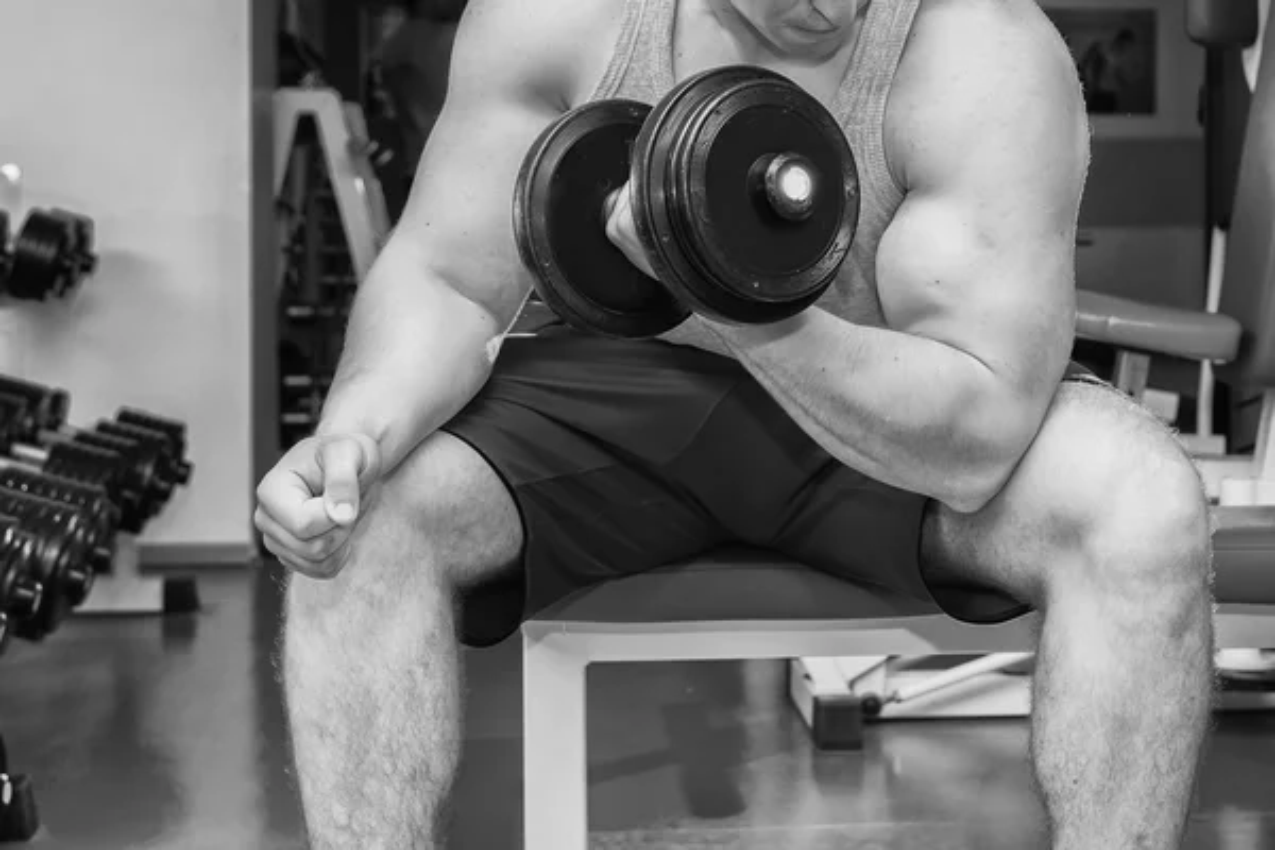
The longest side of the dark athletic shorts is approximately 0.51 m.
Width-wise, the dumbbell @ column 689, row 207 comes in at 0.17 m.
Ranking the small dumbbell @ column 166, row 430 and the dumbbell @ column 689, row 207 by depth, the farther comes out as the small dumbbell.
